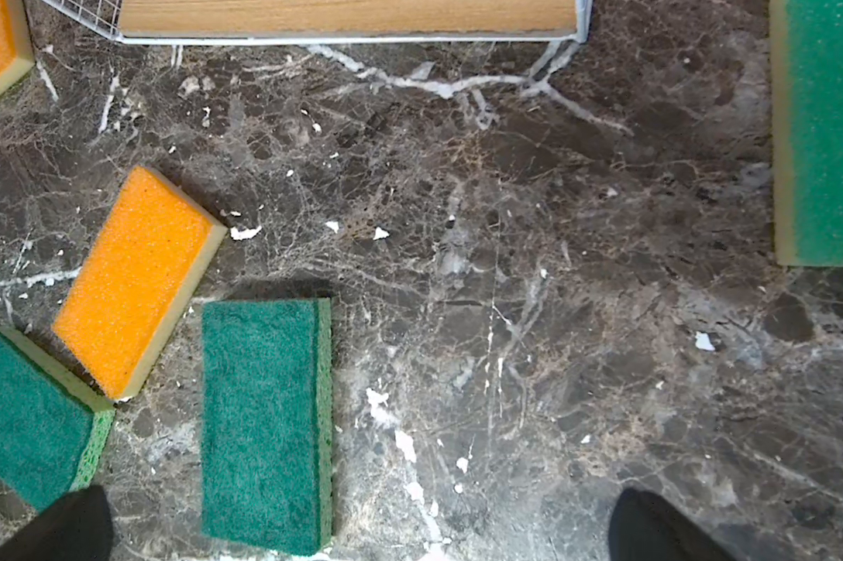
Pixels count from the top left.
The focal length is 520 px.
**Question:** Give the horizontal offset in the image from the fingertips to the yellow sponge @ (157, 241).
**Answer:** Should be 120 millimetres to the left.

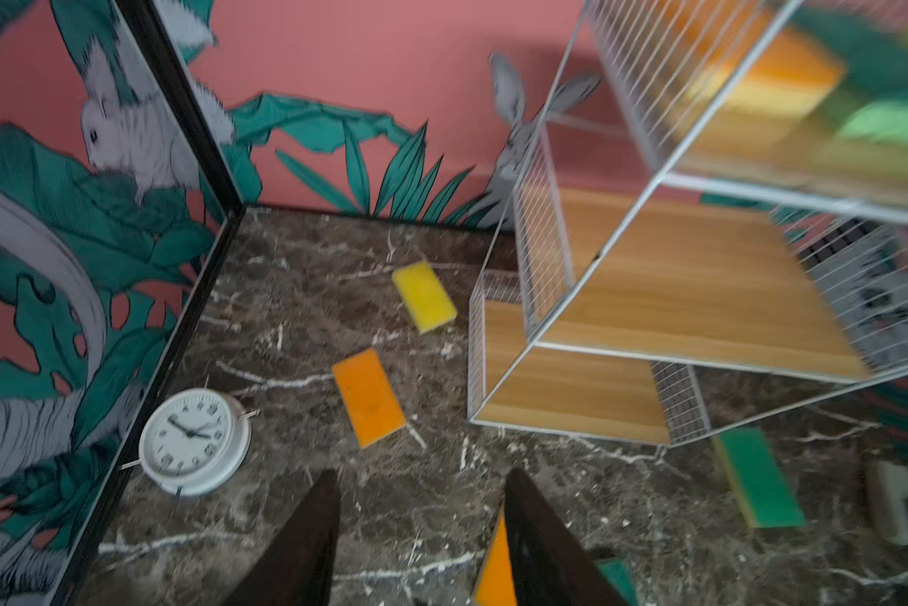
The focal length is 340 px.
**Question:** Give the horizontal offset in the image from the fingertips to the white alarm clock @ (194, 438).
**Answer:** Should be 273 millimetres to the left.

